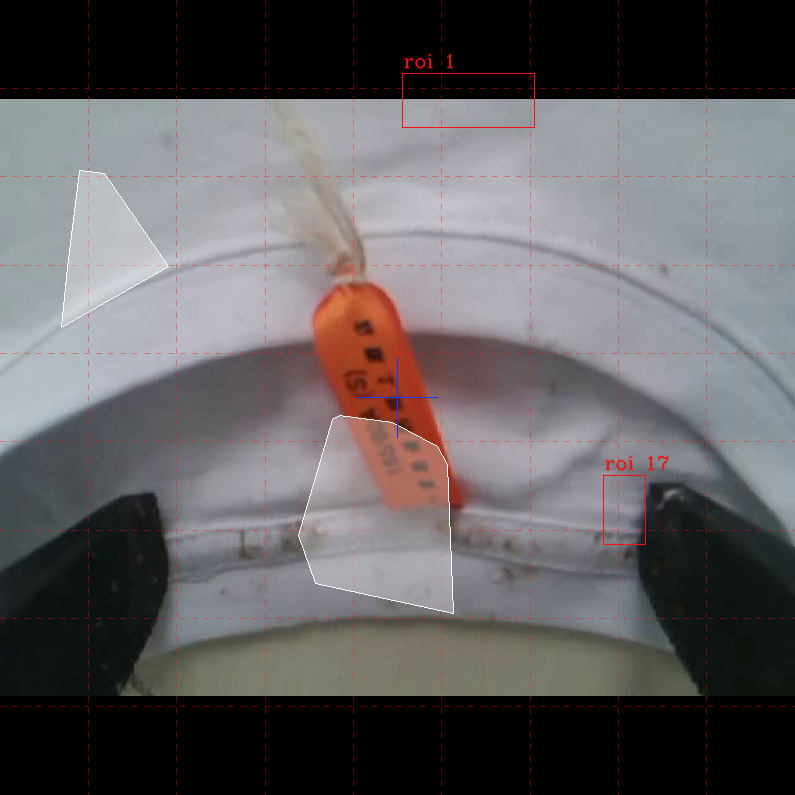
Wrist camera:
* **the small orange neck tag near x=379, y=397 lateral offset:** Left 0.004 m
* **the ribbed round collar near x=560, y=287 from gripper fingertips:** 0.056 m
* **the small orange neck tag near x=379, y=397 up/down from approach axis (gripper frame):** Up 0.032 m
